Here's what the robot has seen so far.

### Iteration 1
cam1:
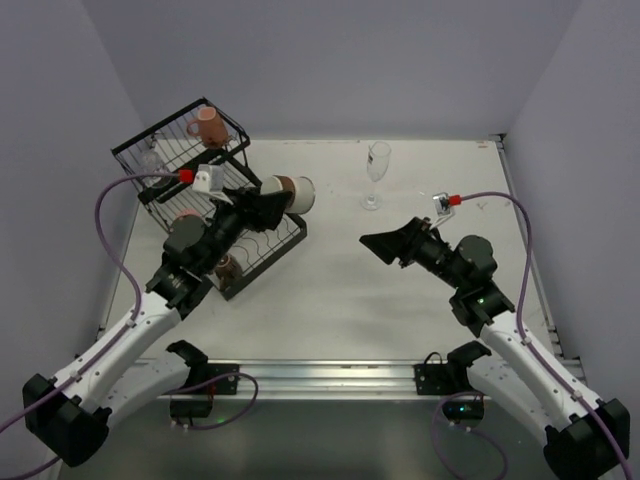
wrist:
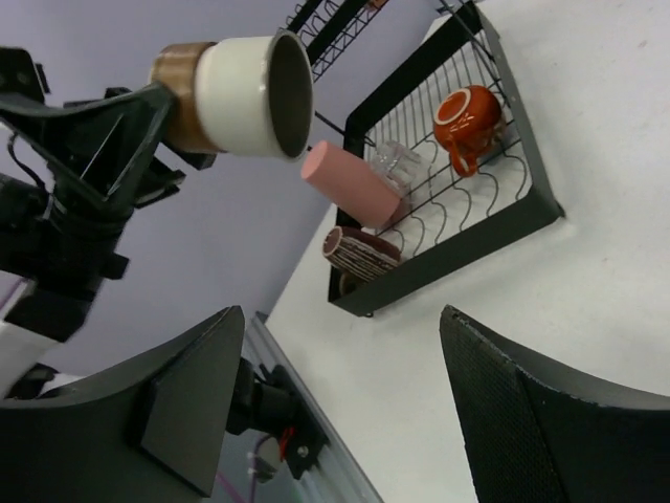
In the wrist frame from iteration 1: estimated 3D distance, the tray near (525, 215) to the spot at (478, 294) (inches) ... 4

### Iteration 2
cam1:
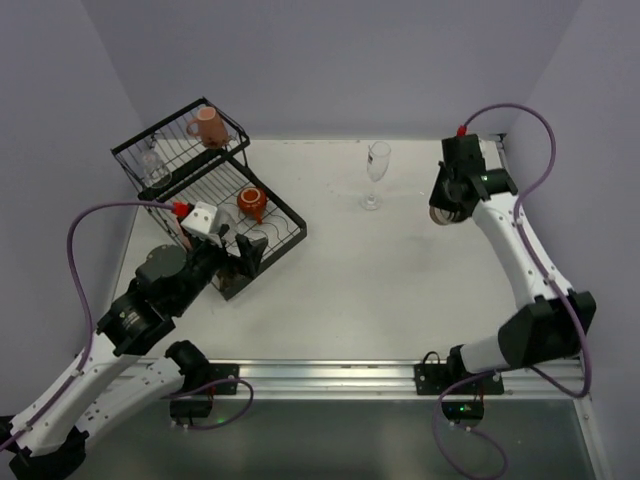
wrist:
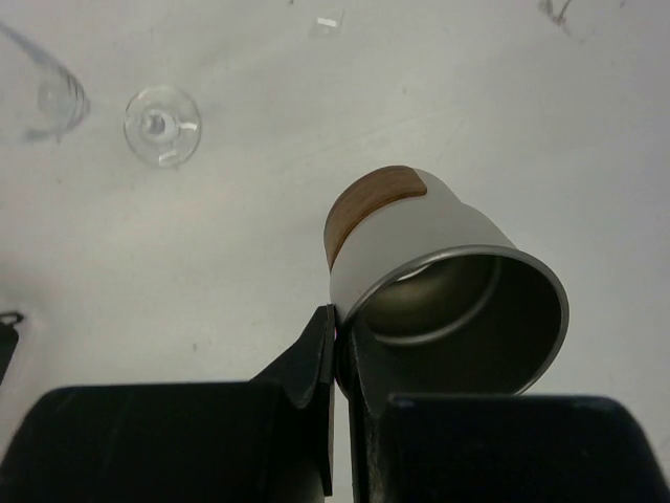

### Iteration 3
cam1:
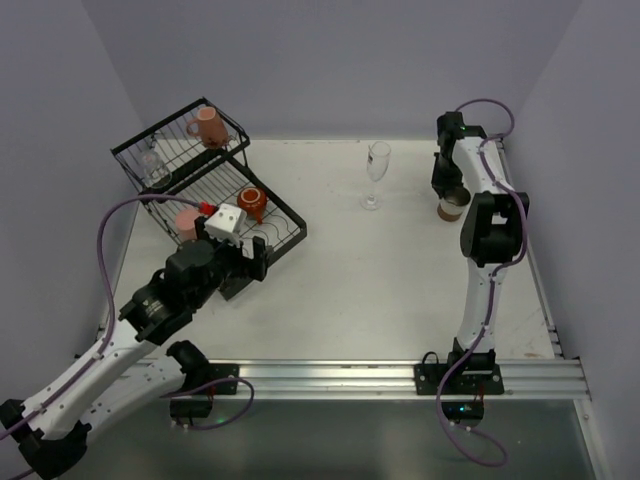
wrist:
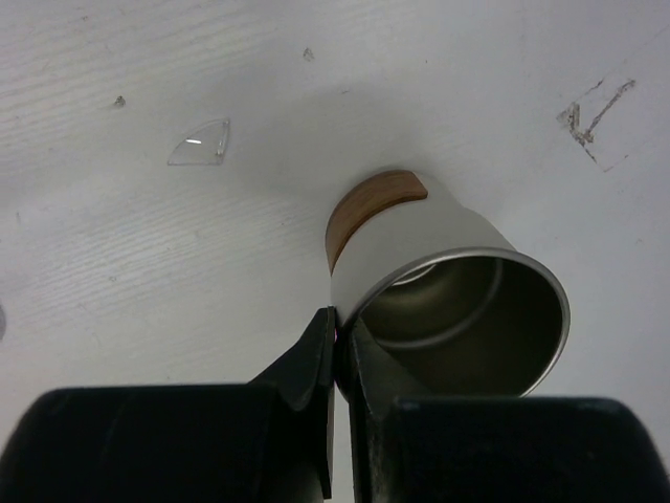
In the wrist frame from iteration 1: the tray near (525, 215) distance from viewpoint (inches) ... 15
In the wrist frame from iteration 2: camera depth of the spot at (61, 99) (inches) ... 13
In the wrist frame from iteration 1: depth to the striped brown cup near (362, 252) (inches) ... 19
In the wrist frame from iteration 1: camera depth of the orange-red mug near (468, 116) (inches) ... 18
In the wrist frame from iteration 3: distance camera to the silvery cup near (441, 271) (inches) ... 8
